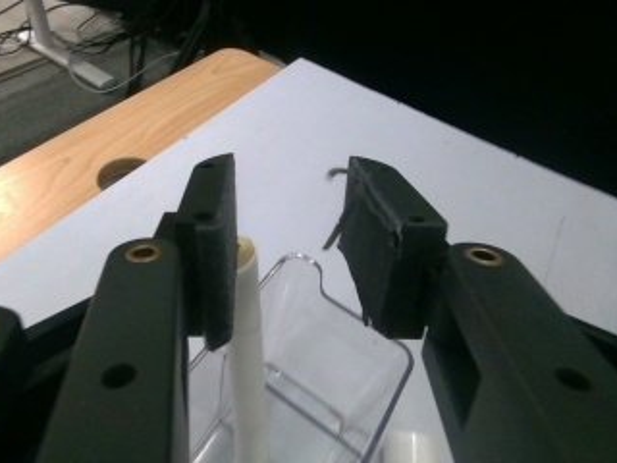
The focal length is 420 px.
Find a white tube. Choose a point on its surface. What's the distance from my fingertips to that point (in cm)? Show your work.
Where the fingertips would meet: at (280, 213), depth ≈ 10.8 cm
White tube: at (245, 367), depth ≈ 13.0 cm
Forward = object depth − fingertip depth = 13.0 − 10.8 = 2.2 cm
Right of the fingertips ≈ -1.0 cm
Down from the fingertips ≈ 4.7 cm
Straight-line distance = √(forward² + right² + down²) = √(2.2² + (-1.0)² + 4.7²) = 5.3 cm
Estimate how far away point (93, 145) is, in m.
0.37
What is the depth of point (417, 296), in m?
0.09
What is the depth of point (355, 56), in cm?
110.8
